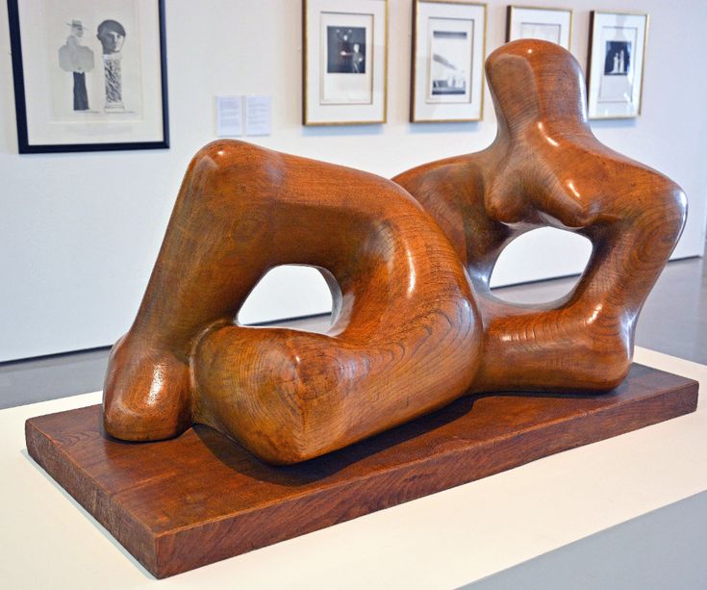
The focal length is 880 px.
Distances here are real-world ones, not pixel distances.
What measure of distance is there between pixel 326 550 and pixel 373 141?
10.4 feet

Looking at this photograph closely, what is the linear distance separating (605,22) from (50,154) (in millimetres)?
3102

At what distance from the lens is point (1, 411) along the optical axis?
1.46 m

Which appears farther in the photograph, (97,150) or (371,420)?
(97,150)

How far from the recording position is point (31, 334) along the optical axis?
3273 millimetres

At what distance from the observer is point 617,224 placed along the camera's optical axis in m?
1.29

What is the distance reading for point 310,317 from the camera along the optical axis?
3988mm

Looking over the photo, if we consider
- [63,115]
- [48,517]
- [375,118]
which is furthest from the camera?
[375,118]

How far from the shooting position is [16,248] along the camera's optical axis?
3.18 m

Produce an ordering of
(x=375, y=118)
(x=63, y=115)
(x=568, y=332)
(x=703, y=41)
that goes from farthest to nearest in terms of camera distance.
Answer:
(x=703, y=41) → (x=375, y=118) → (x=63, y=115) → (x=568, y=332)

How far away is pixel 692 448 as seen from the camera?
1304 millimetres

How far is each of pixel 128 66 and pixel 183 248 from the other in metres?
2.40

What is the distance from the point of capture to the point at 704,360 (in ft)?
11.1

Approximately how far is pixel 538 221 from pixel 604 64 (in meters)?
3.81

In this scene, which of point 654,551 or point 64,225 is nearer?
point 654,551

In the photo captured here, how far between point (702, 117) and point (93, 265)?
3.96 metres

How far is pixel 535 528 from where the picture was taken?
1.05m

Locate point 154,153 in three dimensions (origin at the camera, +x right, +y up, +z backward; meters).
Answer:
(-0.78, 0.55, -3.42)

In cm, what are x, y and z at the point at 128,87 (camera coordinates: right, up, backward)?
(-85, 78, -330)

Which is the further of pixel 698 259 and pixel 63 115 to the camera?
pixel 698 259

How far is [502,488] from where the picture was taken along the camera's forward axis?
116cm

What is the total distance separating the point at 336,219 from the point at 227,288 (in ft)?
0.57

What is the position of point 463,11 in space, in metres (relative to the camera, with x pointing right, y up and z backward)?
(0.52, 1.35, -4.16)
